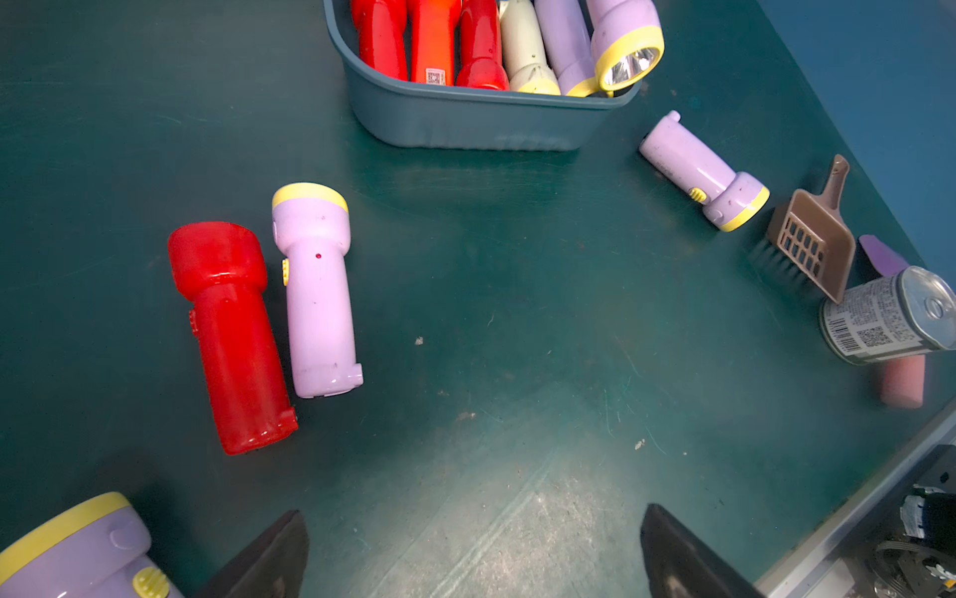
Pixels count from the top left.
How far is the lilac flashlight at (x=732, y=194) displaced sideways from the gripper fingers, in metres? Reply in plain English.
Seen from the wrist camera, the lilac flashlight at (x=732, y=194) is offset from the fingertips by 0.237 metres right.
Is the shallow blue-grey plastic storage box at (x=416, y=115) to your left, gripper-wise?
yes
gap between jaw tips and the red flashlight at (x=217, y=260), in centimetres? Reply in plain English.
Distance from the claw tips to the red flashlight at (x=217, y=260) is estimated at 17.8 centimetres.
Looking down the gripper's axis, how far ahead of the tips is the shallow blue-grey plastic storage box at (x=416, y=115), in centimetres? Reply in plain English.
Looking down the gripper's axis, the fingertips are behind the shallow blue-grey plastic storage box at (x=416, y=115) by 19.6 centimetres.
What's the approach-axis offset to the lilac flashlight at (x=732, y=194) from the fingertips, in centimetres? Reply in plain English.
Depth-wise, along the approach, the lilac flashlight at (x=732, y=194) lies in front of the fingers by 25.6 centimetres.
